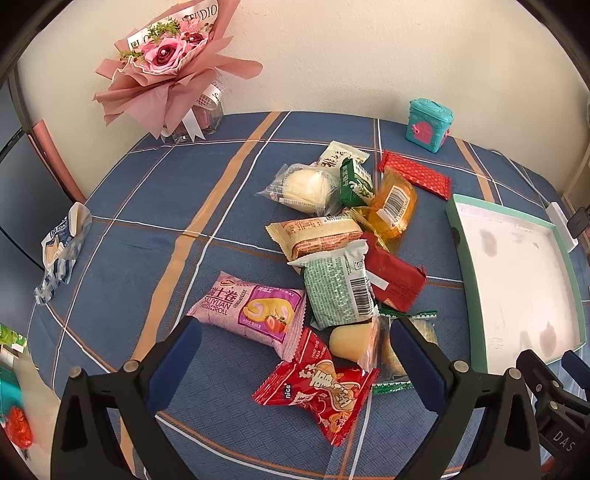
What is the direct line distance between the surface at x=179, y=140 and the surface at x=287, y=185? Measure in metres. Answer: Looks like 0.370 metres.
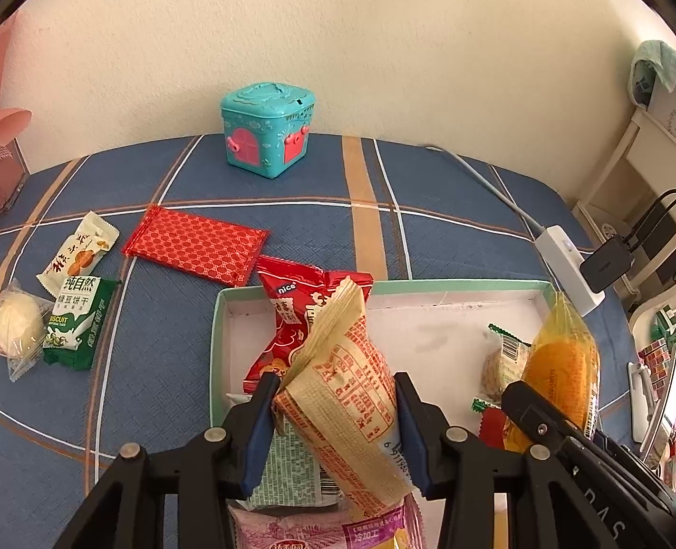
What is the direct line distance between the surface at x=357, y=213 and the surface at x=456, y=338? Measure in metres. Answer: Looks like 0.141 metres.
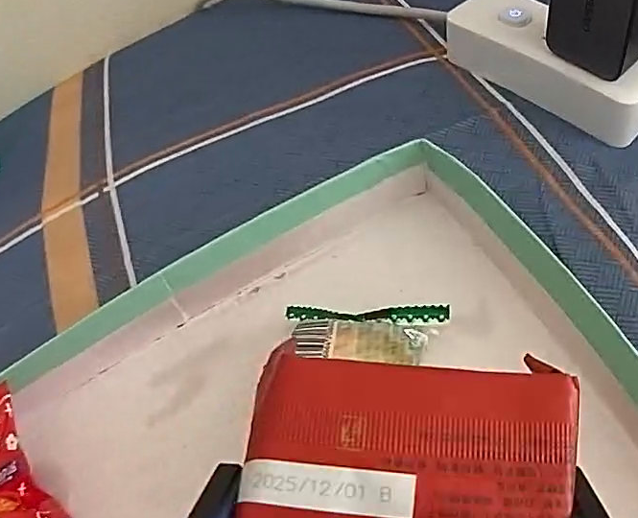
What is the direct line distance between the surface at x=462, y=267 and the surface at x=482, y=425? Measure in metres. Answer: Looks like 0.139 metres.
